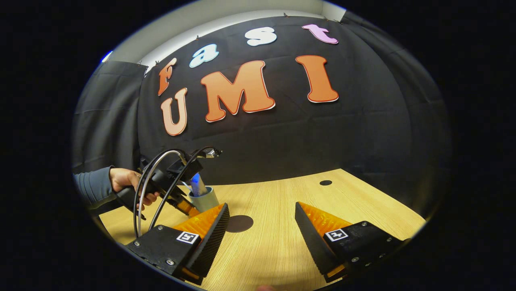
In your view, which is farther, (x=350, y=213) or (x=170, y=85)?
(x=170, y=85)

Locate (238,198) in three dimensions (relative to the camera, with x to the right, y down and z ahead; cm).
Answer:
(-8.1, 21.6, 47.0)

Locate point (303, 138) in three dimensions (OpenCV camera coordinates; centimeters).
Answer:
(20.3, -5.5, 56.5)

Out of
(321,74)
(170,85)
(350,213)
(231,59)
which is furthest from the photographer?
(170,85)

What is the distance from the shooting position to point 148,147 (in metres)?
0.816

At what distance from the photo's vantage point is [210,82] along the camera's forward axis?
0.585 meters

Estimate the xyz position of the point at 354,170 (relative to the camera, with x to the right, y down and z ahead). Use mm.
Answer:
(498, 127, 542)

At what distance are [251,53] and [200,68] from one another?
0.325 meters

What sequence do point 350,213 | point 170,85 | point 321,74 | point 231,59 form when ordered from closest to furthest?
point 350,213, point 321,74, point 231,59, point 170,85

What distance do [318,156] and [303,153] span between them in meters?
0.080

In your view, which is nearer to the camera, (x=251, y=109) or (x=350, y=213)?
(x=350, y=213)

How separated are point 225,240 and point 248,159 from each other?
460 mm

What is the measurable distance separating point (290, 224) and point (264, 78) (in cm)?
64.3

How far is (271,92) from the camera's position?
0.539 metres

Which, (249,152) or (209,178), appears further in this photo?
(209,178)

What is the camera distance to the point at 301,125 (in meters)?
0.554

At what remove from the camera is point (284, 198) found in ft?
1.325

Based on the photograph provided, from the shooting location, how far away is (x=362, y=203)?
0.768 feet

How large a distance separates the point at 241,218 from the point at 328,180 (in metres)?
0.370

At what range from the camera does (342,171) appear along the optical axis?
519mm

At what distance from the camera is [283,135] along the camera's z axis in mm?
579

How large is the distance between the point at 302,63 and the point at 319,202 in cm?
67.7

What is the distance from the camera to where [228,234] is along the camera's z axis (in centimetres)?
23.9
